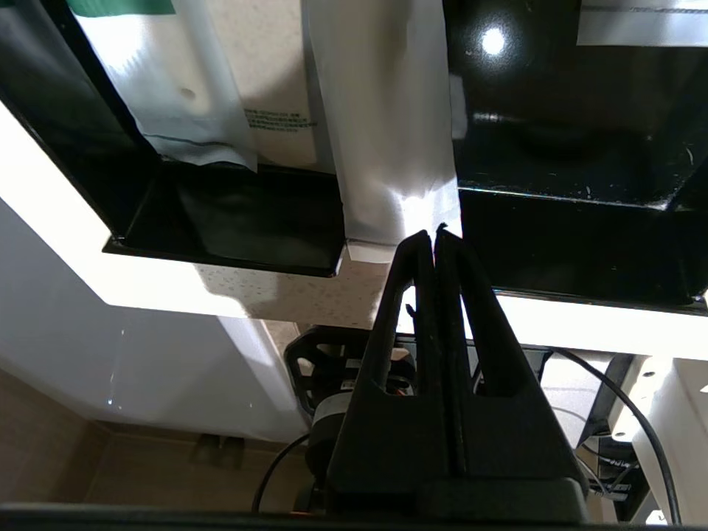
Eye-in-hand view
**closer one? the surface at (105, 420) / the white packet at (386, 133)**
white packet at (386, 133)

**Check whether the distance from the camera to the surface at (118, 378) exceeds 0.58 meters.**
Yes.

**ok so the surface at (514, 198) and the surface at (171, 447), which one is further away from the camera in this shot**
surface at (171, 447)

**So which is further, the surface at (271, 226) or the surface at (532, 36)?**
surface at (271, 226)

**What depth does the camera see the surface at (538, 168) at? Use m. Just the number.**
0.166

